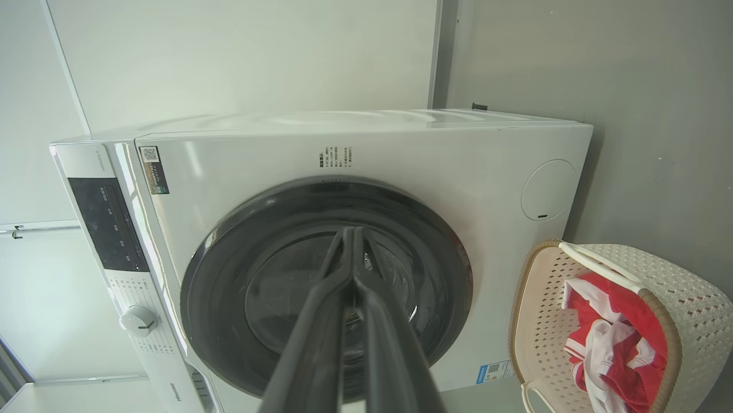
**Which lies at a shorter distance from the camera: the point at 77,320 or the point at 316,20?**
The point at 316,20.

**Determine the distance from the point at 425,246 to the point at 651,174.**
13.2 in.

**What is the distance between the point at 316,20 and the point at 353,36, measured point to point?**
4.6 in.

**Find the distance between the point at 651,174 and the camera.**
15.4 in.

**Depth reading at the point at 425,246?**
17.9 in.

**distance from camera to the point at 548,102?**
22.3 in.

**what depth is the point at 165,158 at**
14.6 in.

